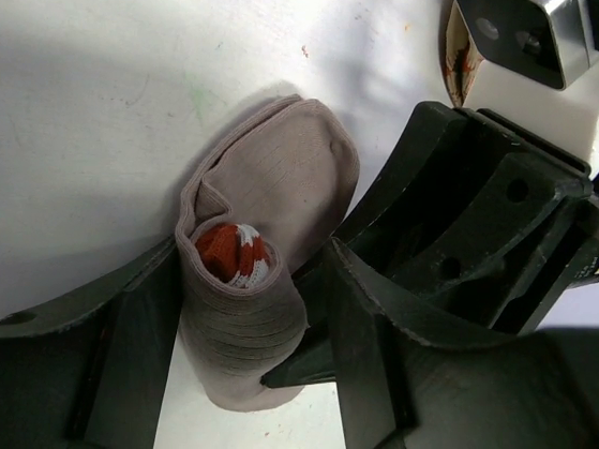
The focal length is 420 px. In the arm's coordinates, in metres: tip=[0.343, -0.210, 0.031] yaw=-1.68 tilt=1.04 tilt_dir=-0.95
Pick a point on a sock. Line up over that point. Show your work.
Sock: pixel (282, 175)
Spot straight below the gripper: (252, 244)
Offset right in the image ≈ 0.028 m
Offset up in the image ≈ 0.019 m
Image right, in the arm's axes = (cos(yaw), sin(yaw)) = (cos(-1.68), sin(-1.68)) = (-0.109, -0.994)
Image up, in the arm's axes = (-sin(yaw), cos(yaw)) = (0.994, -0.109)
Move = offset right × image right + offset up × image up = 0.028 × (-0.109, -0.994) + 0.019 × (0.994, -0.109) = (0.016, -0.030) m
Goal = tip + move = (0.343, -0.210) + (0.016, -0.030) = (0.359, -0.240) m
Length of the move = √(0.016² + (-0.030)²) = 0.034 m
Lined up before moving (within 0.02 m)? 0.034 ≥ 0.02, so no
